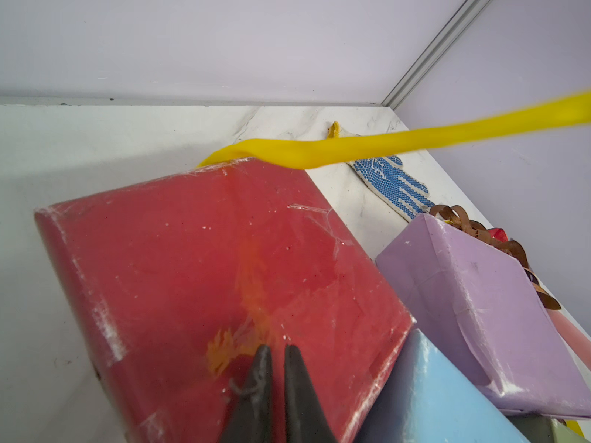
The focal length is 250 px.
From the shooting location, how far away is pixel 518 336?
0.658 feet

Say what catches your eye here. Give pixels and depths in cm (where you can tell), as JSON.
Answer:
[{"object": "dark red gift box", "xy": [200, 269], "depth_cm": 10.2}, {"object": "yellow ribbon", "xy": [393, 142]}]

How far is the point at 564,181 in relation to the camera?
509mm

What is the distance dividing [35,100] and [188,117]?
0.120m

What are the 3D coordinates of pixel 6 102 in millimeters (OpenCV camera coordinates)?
(-225, -87, 179)

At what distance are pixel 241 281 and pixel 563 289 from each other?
726 mm

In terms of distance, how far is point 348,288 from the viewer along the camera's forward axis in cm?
13.7

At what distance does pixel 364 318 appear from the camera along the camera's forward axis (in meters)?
0.132

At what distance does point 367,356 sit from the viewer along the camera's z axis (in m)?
0.121

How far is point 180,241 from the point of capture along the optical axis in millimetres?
104

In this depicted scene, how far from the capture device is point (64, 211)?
0.286ft

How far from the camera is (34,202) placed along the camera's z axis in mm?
147

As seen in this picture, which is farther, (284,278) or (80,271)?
(284,278)

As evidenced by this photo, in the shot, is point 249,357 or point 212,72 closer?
point 249,357

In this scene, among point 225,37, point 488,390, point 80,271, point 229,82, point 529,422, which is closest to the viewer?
point 80,271

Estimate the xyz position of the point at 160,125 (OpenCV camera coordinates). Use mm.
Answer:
(-128, -85, 228)

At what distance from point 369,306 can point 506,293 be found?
6.72 inches

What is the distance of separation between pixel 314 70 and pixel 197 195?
0.361 m
